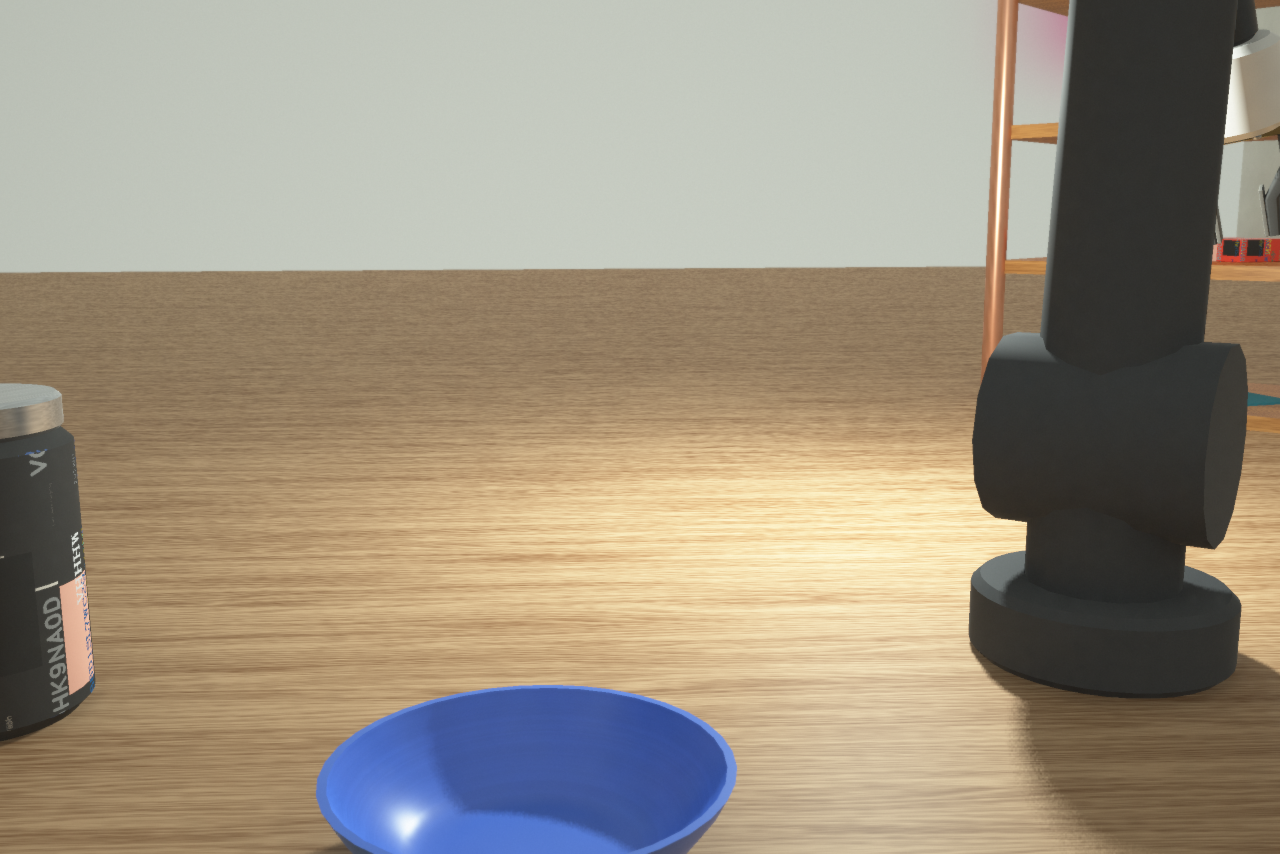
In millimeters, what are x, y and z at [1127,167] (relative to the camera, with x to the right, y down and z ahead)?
(203, -108, 497)

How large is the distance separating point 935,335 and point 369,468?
129.0cm

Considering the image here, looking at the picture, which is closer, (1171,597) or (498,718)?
(498,718)

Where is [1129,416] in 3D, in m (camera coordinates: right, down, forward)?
(0.201, -0.004, 0.491)

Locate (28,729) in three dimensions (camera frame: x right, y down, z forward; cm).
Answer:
(-24.0, 11.9, 46.9)

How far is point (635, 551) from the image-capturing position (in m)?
0.725

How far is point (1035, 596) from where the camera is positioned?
0.525 metres

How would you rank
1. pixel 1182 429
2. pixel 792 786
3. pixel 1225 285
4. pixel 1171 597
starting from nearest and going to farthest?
pixel 792 786, pixel 1182 429, pixel 1171 597, pixel 1225 285

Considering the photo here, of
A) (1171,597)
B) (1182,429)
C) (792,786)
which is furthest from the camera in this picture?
(1171,597)

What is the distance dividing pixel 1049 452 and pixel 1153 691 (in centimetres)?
10.7

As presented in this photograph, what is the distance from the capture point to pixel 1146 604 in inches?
20.21

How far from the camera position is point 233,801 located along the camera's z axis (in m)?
0.416

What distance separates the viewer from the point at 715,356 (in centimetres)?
173.5

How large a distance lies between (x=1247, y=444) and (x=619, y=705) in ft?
2.739

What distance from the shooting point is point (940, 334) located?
2.040 meters

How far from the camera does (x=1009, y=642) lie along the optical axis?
0.523 meters

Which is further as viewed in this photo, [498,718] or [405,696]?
[405,696]

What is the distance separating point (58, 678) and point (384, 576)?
8.69 inches

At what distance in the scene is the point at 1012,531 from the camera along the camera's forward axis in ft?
2.516

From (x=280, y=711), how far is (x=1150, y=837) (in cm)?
33.2

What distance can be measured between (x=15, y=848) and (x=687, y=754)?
22.0 centimetres

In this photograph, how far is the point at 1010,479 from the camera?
525mm

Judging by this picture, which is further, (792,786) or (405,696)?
(405,696)
